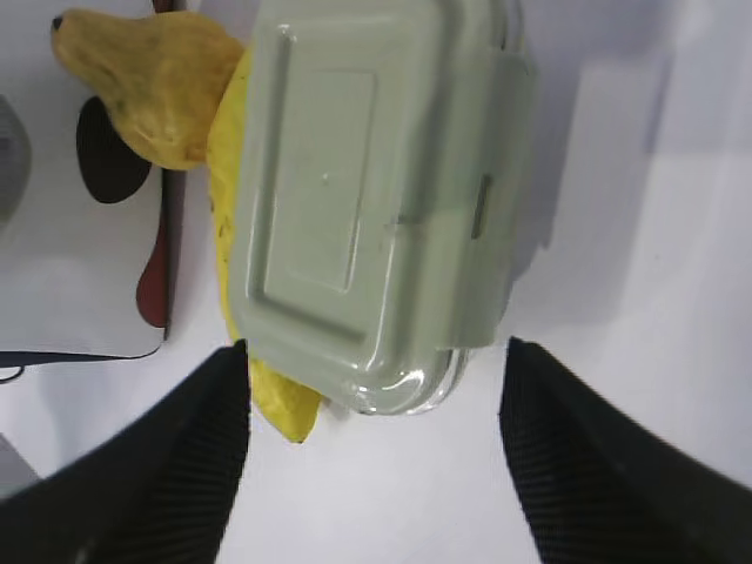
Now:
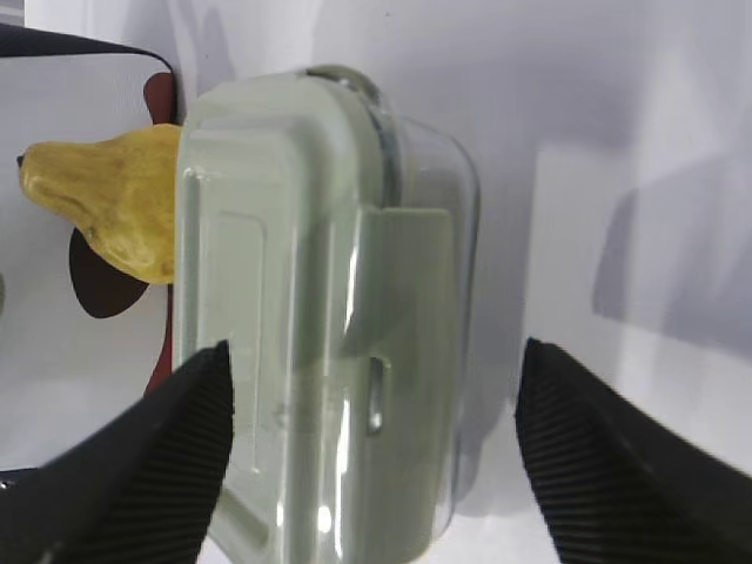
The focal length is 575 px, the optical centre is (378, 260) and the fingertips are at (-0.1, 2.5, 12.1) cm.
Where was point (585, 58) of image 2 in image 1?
out of view
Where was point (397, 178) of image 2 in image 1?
[509, 29]
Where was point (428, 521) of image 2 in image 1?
[496, 320]
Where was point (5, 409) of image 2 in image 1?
[9, 287]
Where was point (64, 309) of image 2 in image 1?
[71, 188]
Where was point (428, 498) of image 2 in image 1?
[498, 302]
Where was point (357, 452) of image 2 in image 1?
[464, 251]
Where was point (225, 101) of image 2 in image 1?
out of view
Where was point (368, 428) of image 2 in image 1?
[474, 231]
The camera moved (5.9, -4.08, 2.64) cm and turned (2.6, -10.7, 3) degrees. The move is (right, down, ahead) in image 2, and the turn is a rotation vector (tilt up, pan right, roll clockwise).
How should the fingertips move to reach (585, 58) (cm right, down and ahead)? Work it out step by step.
In image 1: out of view, so can't triangulate
Depth ≈ 14.6 cm
Right of the camera = (x - centre x) * depth / focal length = (585 - 378) * 14.6 / 575 = 5.3 cm
Down from the camera = (y - centre y) * depth / focal length = (58 - 260) * 14.6 / 575 = -5.1 cm
From the fingertips = (right, down, depth) - fingertips = (5.3, -5.1, 14.6) - (-0.1, 2.5, 12.1) = (5.4, -7.6, 2.5) cm
Between the fingers? no
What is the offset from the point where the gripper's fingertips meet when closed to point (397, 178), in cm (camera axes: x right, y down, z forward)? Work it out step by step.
In image 1: (509, 29)
Lens distortion: small
Corrected for the turn = (509, 29) rotated by (-2.6, 10.7, -3) degrees = (612, 36)
Parallax in x = 612 - 397 = 215 px
Pixels from centre = 612 - 378 = 234 px
Depth = (focal length * move right - pixels from centre * move ahead) / parallax = (575 * 5.9 - 234 * 2.64) / 215 = (3392.5 - 617.76) / 215 = 2774.74 / 215 = 12.9 cm
Right of the camera = (x - centre x) * depth / focal length = (397 - 378) * 12.9 / 575 = 0.4 cm
Down from the camera = (y - centre y) * depth / focal length = (178 - 260) * 12.9 / 575 = -1.8 cm
From the fingertips = (right, down, depth) - fingertips = (0.4, -1.8, 12.9) - (-0.1, 2.5, 12.1) = (0.5, -4.3, 0.8) cm
Between the fingers? no
